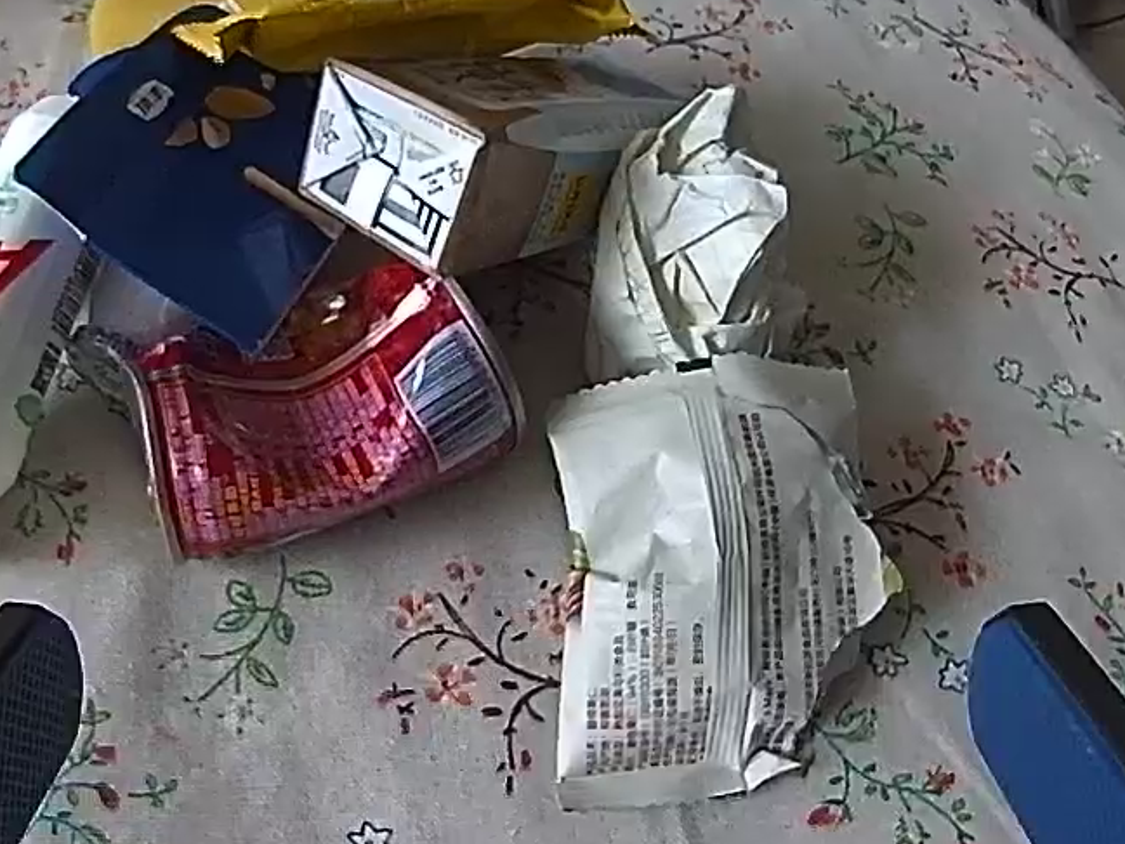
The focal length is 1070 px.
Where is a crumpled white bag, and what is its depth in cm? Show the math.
Pixel: (691, 230)
Opposite edges: (597, 228), (784, 246)
Size in pixels = √((784 - 597)² + (246 - 228)²) = 188 px
True size ≈ 4.4 cm
Distance from the camera = focal length · true size / size in pixels = 1070 · 4.4 / 188 = 25.0 cm
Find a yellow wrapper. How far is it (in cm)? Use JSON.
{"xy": [427, 23], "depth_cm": 25.6}
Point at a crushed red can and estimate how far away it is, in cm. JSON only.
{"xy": [320, 422], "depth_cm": 21.4}
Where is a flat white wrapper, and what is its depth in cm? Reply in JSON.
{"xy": [714, 579], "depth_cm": 19.9}
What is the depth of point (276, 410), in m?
0.21
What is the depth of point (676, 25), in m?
0.41
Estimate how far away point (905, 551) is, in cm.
26.2
